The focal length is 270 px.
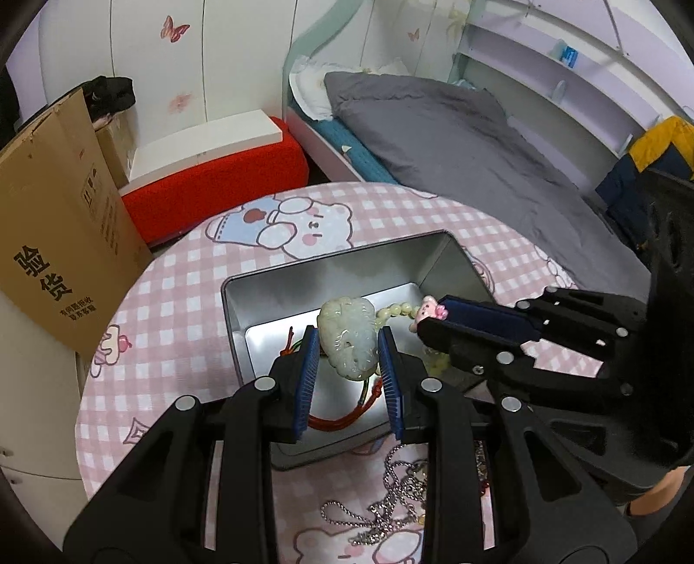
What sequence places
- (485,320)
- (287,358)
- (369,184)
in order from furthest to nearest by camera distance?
(369,184) > (485,320) > (287,358)

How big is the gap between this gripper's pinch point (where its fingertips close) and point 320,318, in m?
0.02

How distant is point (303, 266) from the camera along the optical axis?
0.456 ft

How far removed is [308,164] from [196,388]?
3.743 feet

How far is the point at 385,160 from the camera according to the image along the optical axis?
777 millimetres

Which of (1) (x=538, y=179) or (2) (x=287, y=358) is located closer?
(2) (x=287, y=358)

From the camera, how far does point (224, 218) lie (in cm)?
23.0

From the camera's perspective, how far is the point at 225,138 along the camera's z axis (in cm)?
87.6

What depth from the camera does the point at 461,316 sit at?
13.3 centimetres

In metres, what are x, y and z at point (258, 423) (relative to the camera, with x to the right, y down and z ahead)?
(-0.024, 0.041, 0.060)

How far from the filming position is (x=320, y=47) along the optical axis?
929mm

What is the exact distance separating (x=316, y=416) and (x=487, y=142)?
1.13 m

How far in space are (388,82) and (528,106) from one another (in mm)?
898

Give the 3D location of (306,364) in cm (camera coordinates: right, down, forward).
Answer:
(-1.5, 3.5, 9.2)

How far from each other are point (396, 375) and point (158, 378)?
165mm

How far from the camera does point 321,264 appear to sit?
145 mm

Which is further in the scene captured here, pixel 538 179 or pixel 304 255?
pixel 538 179

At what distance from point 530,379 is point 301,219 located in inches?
8.38

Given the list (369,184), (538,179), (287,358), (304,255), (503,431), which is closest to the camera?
(503,431)

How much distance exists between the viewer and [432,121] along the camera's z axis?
2.967ft

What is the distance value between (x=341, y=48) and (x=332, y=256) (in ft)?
4.42

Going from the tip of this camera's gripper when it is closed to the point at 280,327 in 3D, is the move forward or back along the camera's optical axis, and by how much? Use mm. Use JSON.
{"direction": "forward", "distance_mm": 49}

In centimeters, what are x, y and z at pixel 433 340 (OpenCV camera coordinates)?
(4.2, 3.6, 12.4)

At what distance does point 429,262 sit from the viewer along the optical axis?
0.625 feet

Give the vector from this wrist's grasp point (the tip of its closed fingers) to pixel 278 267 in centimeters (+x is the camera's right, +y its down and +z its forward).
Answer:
(-3.5, -3.5, 0.2)

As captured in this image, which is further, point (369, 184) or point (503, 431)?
point (369, 184)

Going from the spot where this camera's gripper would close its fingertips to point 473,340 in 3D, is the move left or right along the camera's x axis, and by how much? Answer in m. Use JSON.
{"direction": "right", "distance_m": 0.056}
